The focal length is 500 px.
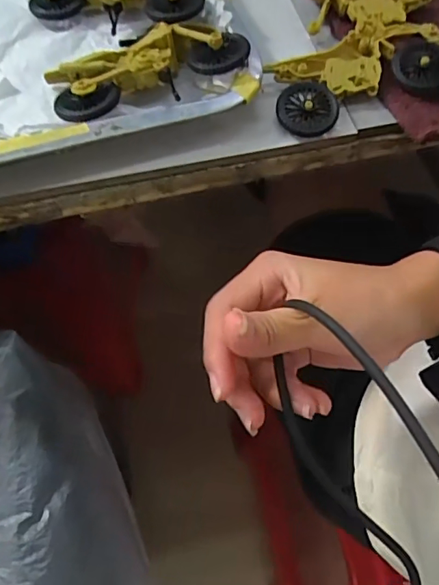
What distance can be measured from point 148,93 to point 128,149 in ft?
0.149

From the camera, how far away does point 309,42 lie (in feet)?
1.141

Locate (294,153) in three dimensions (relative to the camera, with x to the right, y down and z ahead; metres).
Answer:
(0.047, -0.088, 0.310)

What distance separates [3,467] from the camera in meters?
0.315

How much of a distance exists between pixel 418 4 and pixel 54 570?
0.442 metres

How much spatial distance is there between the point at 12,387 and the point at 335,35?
329 mm

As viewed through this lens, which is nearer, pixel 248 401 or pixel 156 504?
pixel 248 401

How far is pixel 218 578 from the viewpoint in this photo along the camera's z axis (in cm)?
90.7

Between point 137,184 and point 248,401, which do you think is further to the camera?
point 137,184

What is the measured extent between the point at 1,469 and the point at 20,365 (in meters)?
0.068

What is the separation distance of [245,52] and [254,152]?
59 millimetres

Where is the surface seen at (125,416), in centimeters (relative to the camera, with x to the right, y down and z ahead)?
(-17.9, 23.6, 95.8)

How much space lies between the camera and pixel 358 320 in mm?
243

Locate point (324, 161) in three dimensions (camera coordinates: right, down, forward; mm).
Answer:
(68, -85, 320)

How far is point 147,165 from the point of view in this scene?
29.3 cm

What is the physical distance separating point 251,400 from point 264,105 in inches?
7.41

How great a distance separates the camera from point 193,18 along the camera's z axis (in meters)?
0.315

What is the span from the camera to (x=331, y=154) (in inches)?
12.52

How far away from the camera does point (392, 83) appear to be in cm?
31.9

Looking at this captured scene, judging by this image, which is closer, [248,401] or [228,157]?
[248,401]

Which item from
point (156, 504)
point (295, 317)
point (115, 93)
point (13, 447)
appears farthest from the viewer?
point (156, 504)

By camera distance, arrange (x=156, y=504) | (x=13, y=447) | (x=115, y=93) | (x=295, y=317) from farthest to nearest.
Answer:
(x=156, y=504), (x=13, y=447), (x=115, y=93), (x=295, y=317)

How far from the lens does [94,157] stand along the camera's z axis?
0.282 m
